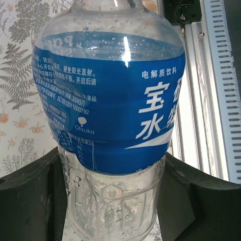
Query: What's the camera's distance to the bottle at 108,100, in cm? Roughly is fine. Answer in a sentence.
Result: It's roughly 6 centimetres from the lens.
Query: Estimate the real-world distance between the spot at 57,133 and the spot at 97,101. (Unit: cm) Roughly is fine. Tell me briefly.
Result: 3 centimetres
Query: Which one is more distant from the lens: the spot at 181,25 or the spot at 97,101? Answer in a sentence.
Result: The farther one is the spot at 181,25.
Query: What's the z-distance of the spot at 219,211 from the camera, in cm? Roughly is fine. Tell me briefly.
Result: Roughly 5 centimetres from the viewpoint.
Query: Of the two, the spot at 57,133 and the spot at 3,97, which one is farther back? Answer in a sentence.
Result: That's the spot at 3,97.
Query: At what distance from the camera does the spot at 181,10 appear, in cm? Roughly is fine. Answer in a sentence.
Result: The spot at 181,10 sits about 40 centimetres away.
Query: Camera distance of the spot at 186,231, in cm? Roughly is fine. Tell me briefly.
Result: 7 centimetres.
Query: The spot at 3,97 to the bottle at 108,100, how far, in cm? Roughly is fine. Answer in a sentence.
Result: It's about 42 centimetres.
